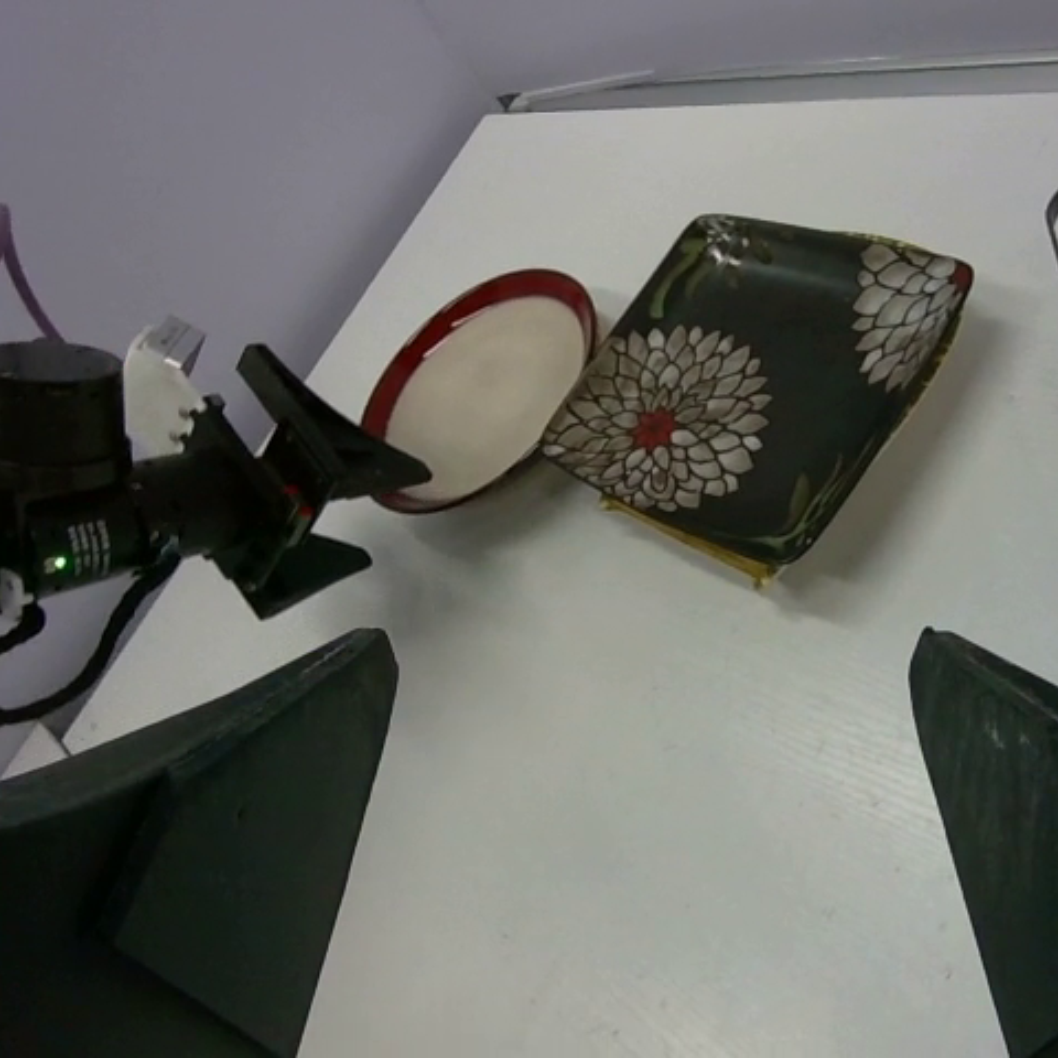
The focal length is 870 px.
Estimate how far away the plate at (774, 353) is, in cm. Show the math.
True span ≈ 19.4 cm
Edge pixels: (657, 525), (852, 236)
Apparent span = sqrt((852 - 657)^2 + (525 - 236)^2) = 349 px
Depth = focal length * true span / apparent span = 870 * 19.4 / 349 = 48.4 cm
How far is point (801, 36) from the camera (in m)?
0.640
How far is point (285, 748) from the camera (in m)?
0.107
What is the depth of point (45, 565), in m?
0.393
